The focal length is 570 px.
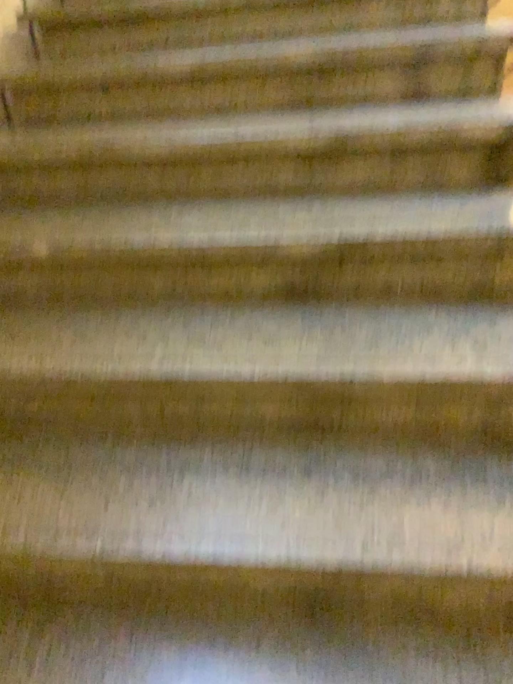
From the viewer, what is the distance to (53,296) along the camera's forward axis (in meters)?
1.50

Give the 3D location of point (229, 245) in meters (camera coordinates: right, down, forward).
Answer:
(-0.06, -0.21, 1.34)

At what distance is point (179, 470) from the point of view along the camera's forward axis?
1.16m

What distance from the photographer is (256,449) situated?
1.19m

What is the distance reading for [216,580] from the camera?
3.35ft

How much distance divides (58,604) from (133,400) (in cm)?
42

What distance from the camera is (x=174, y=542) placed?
1001mm

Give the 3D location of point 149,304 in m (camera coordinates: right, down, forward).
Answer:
(-0.27, -0.08, 1.45)

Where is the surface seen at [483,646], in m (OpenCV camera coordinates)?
(0.39, 0.53, 0.97)

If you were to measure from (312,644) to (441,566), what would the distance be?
0.88ft

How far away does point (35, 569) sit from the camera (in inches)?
42.7

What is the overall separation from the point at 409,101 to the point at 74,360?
1.20 m

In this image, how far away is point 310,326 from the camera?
1.30m

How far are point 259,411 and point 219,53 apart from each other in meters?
1.32

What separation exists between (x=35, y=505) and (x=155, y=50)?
5.12ft

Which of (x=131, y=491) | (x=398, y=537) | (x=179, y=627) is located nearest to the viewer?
(x=398, y=537)

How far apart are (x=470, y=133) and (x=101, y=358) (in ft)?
3.40

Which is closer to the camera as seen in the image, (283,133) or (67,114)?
(283,133)

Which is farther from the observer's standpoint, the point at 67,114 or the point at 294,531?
the point at 67,114

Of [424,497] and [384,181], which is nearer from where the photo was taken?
[424,497]

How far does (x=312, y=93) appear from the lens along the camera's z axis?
173 centimetres

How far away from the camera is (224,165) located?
60.6 inches

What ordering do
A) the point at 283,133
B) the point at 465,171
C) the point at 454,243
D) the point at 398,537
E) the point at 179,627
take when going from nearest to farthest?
the point at 398,537 < the point at 179,627 < the point at 454,243 < the point at 465,171 < the point at 283,133
